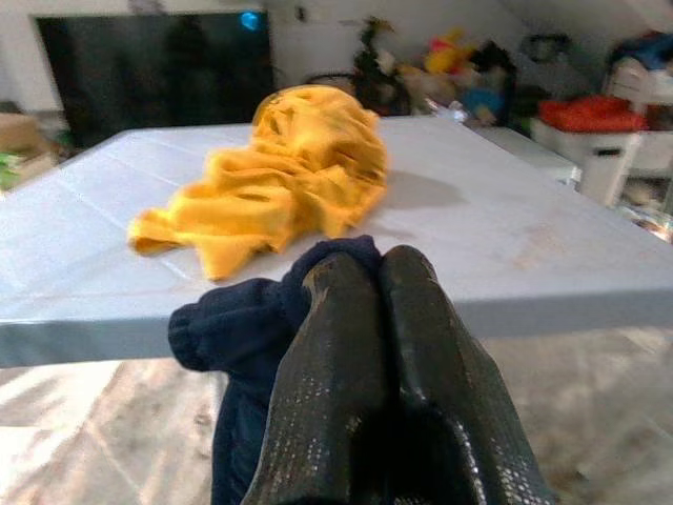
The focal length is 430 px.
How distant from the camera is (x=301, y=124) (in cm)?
47.9

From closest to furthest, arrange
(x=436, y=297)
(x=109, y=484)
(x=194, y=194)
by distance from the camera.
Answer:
(x=436, y=297), (x=194, y=194), (x=109, y=484)

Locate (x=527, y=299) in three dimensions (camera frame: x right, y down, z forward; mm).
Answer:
(144, 38, 319)

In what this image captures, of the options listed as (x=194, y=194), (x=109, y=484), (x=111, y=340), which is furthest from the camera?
(x=109, y=484)

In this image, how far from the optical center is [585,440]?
995 millimetres

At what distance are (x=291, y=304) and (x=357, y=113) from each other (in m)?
0.408

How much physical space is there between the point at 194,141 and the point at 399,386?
86.5 centimetres

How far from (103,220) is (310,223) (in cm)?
23.4

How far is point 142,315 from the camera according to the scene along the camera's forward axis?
29.6cm

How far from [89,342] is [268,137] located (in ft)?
1.064

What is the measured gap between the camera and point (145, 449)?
3.348 ft

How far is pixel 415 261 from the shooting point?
8.9 cm

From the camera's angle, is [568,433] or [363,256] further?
[568,433]

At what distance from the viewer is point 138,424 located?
108.6 cm

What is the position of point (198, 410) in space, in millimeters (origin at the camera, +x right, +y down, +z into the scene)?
(-358, 427, 1119)

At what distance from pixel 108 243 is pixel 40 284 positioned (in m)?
0.076

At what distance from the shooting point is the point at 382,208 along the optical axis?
48.1 centimetres

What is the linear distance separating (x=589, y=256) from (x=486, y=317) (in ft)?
0.436

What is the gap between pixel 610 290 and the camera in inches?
12.78

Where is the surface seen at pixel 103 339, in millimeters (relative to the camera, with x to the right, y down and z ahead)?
(-158, 62, 292)

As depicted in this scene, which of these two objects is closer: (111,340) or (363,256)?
(363,256)

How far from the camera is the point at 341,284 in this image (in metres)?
0.078

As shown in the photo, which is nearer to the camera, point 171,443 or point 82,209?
point 82,209
